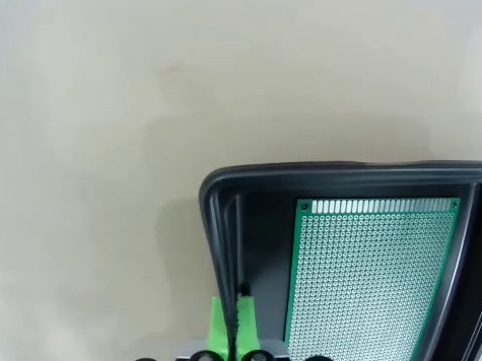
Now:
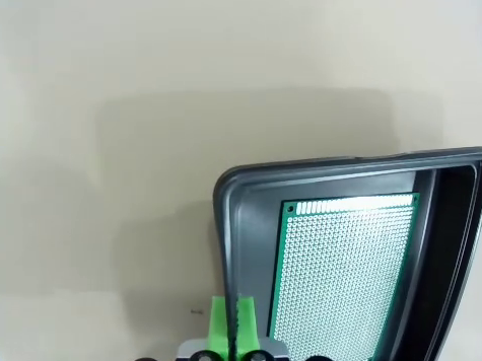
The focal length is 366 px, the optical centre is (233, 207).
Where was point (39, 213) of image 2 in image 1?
out of view
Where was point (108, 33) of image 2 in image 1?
out of view
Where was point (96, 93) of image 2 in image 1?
out of view
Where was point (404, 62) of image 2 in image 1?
out of view
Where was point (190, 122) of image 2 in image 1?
out of view
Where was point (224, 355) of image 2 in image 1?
on the gripper
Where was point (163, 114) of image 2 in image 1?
out of view
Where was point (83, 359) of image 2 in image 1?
out of view
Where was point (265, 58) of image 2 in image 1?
out of view
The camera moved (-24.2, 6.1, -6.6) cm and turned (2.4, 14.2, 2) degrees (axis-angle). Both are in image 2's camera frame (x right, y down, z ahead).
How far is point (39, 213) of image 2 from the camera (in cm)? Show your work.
Same point in image 1: out of view, so can't triangulate
Depth ≈ 13.9 cm
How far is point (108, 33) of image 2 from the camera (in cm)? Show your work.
Same point in image 1: out of view, so can't triangulate
Depth ≈ 12.4 cm
